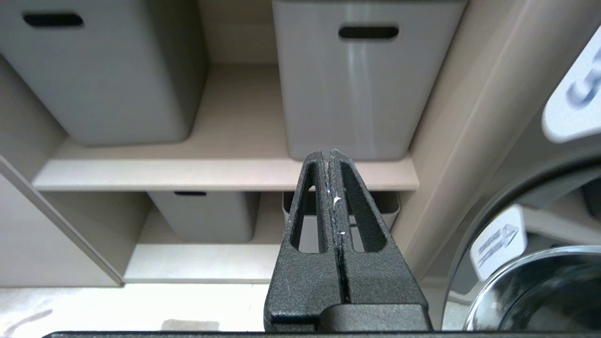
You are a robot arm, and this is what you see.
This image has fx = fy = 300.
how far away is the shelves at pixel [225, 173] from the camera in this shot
581 millimeters
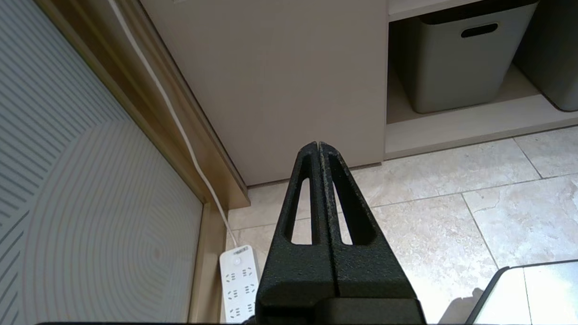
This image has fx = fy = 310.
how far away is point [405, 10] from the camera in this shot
568 millimeters
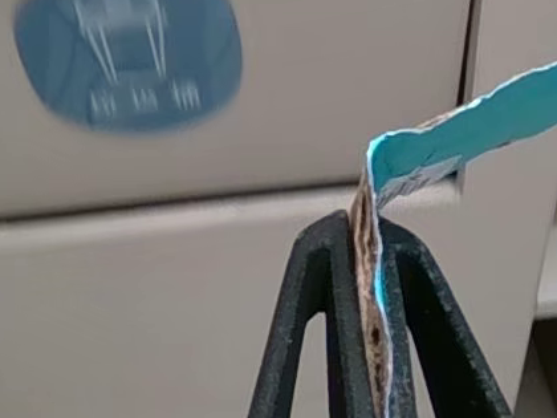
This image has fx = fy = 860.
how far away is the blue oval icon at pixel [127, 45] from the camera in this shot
394 millimeters
